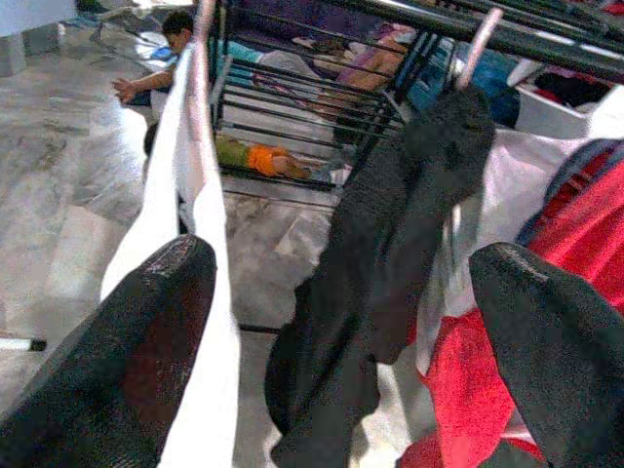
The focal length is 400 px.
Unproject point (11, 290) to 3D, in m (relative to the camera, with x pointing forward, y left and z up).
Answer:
(0.894, 0.686, -0.137)

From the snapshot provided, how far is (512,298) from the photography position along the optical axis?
85 mm

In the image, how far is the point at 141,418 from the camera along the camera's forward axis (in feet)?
0.21

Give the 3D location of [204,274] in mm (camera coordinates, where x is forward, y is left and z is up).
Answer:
(93, 26, -11)

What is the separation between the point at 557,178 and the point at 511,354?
386 millimetres

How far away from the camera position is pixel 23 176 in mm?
1194

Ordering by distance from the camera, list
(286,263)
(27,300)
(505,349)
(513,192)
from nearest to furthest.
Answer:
1. (505,349)
2. (513,192)
3. (27,300)
4. (286,263)

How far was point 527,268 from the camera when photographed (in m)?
0.08

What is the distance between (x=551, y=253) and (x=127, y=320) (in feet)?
1.43

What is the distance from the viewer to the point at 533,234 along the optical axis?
0.43 m

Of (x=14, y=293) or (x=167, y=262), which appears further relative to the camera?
(x=14, y=293)

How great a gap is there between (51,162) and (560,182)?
1419 millimetres

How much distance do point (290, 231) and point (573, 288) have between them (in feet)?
3.99

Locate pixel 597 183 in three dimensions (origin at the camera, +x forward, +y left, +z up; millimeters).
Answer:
(379, -271, 44)

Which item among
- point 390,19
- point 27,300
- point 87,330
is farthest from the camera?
point 27,300

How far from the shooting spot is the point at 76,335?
63 millimetres

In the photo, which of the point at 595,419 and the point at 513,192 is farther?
the point at 513,192

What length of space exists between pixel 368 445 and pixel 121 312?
89.4 centimetres

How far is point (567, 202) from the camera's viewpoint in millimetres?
411

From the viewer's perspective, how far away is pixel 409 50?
42.29 inches

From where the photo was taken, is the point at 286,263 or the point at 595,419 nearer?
the point at 595,419

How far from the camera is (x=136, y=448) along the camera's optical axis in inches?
2.54

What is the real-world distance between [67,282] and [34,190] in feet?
1.29
